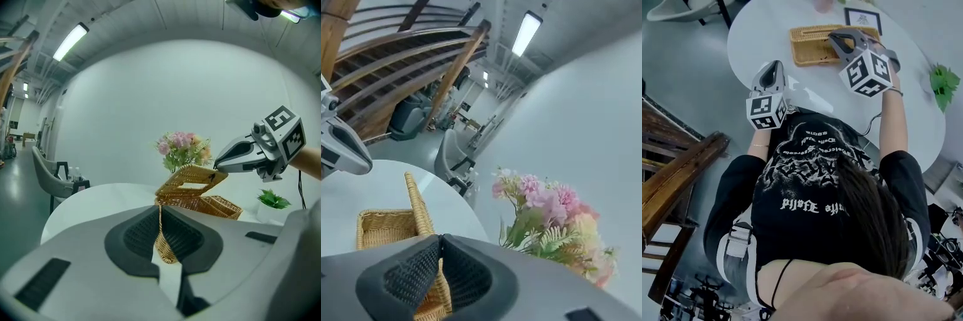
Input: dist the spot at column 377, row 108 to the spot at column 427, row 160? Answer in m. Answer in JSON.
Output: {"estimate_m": 1.14}
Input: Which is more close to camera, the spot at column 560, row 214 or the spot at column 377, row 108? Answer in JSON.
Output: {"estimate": "spot at column 560, row 214"}
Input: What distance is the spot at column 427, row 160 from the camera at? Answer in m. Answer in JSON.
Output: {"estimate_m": 2.04}
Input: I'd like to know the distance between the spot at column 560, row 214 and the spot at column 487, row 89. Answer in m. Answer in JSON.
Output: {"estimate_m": 4.09}
